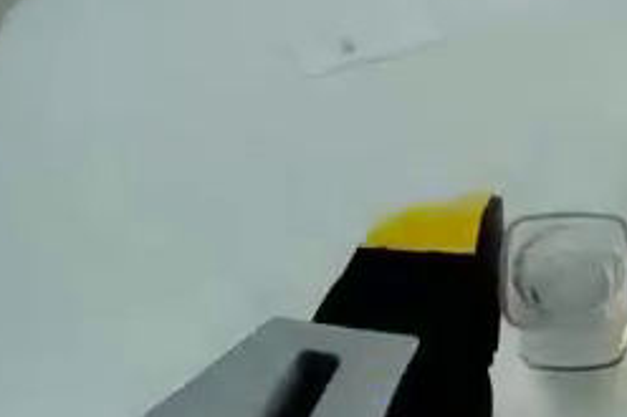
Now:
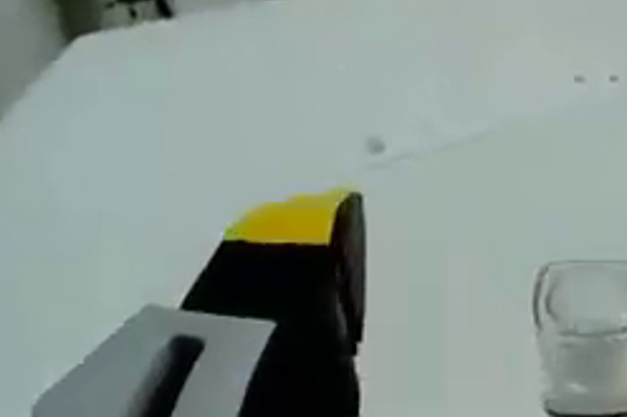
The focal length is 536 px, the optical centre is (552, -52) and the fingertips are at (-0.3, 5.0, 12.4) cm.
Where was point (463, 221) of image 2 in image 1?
[429, 126]
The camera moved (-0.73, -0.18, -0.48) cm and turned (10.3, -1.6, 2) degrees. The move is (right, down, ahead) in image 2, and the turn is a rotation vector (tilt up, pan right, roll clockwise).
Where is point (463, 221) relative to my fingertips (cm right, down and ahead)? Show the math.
Match in image 1: (429, 126)
Lens distortion: too large to triangulate
Depth by eye ≈ 29.4 cm
Right of the camera ≈ -5.4 cm
Down from the camera ≈ 16.6 cm
Offset = (right, down, depth) − fingertips = (-5.4, 16.6, 29.4) − (-0.3, 5.0, 12.4) = (-5.1, 11.6, 17.0) cm
Would the fingertips close on that exact spot? no
